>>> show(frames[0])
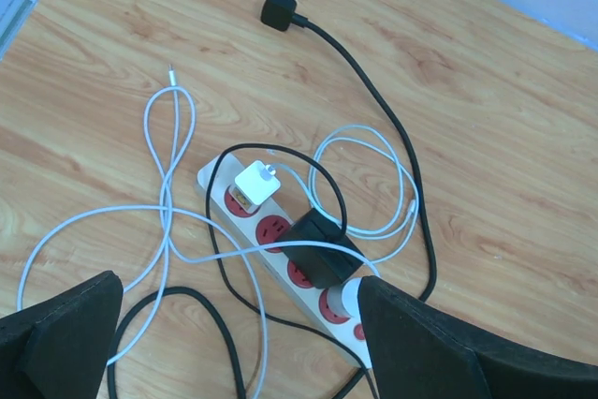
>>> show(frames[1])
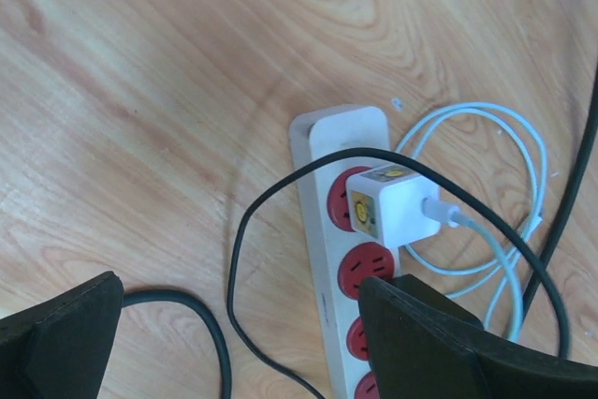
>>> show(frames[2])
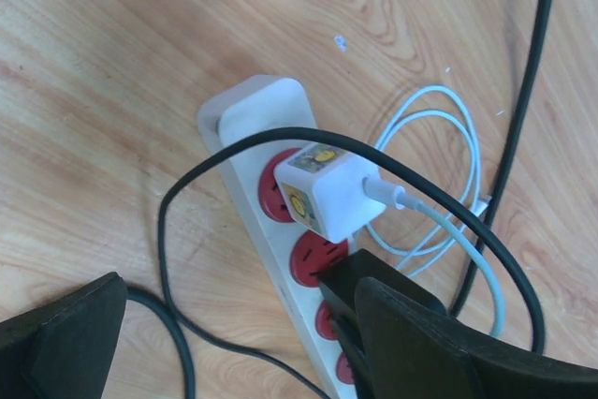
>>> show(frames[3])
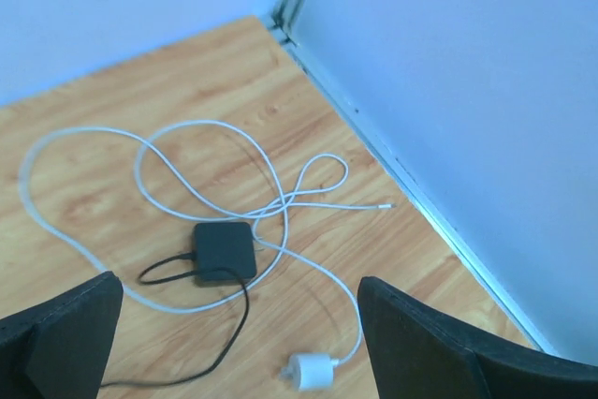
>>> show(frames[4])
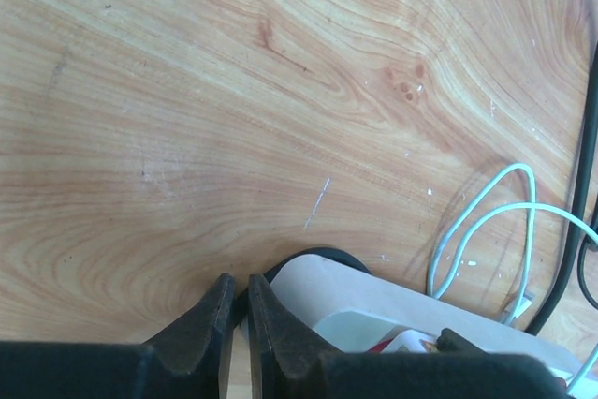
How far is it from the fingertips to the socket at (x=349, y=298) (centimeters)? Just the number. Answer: 3.9
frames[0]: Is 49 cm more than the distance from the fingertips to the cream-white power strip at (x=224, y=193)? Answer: Yep.
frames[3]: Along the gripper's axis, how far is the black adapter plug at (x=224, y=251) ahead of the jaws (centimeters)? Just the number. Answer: 16.9
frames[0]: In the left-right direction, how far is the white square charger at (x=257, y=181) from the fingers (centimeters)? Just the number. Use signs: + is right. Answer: 1.0
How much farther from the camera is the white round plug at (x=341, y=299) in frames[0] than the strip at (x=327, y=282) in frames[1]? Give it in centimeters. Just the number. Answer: 11.2
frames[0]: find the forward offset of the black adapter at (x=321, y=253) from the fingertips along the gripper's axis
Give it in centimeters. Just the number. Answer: 11.2
